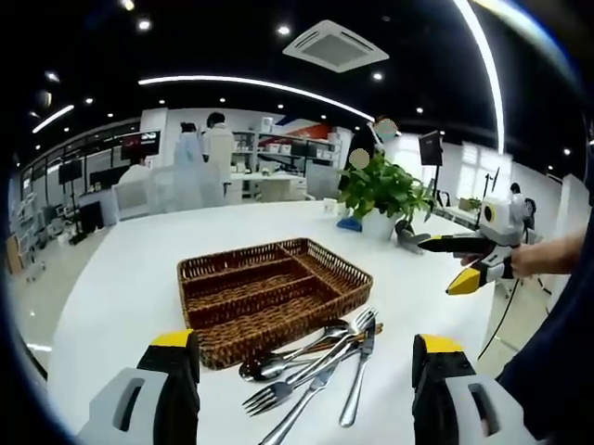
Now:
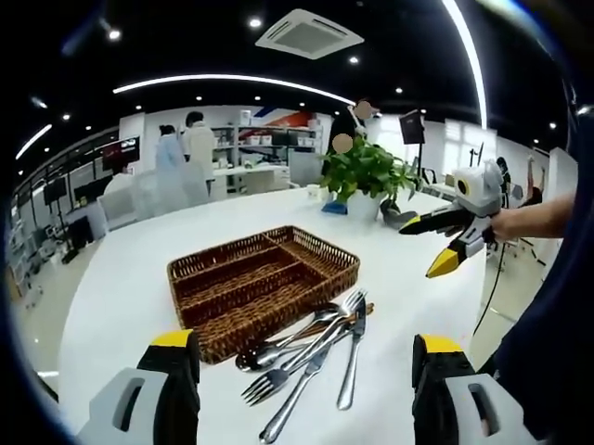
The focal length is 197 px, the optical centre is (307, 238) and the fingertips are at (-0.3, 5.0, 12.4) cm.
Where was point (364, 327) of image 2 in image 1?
[373, 346]
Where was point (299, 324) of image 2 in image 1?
[308, 338]
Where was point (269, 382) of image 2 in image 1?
[273, 394]
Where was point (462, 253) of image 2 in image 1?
[483, 276]
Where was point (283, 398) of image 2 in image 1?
[286, 410]
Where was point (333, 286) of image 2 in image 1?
[345, 304]
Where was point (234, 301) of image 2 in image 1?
[243, 309]
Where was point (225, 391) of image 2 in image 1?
[226, 398]
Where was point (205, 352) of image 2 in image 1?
[209, 358]
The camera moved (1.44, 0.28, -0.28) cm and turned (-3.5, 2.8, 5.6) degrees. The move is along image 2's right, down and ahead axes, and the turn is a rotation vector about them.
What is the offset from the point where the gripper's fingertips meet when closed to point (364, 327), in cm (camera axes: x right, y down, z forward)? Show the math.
In image 1: (373, 346)
Lens distortion: too large to triangulate
Depth by eye ≈ 28.9 cm
Right of the camera ≈ 9.4 cm
Down from the camera ≈ 14.6 cm
From the fingertips = (right, down, depth) − fingertips = (9.4, 14.6, 28.9) − (-0.3, 5.0, 12.4) = (9.7, 9.6, 16.5) cm
Between the fingers? no
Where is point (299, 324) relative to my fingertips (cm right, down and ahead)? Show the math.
In image 1: (308, 338)
Lens distortion: small
With the camera's turn undone = (308, 338) rotated by (3.5, -2.8, -5.6) degrees = (307, 323)
Shift in x = 307 − 299 = 8 px, too small to triangulate
Depth by eye ≈ 29.8 cm
Right of the camera ≈ -1.3 cm
Down from the camera ≈ 13.9 cm
From the fingertips = (right, down, depth) − fingertips = (-1.3, 13.9, 29.8) − (-0.3, 5.0, 12.4) = (-1.0, 8.9, 17.4) cm
Between the fingers? no
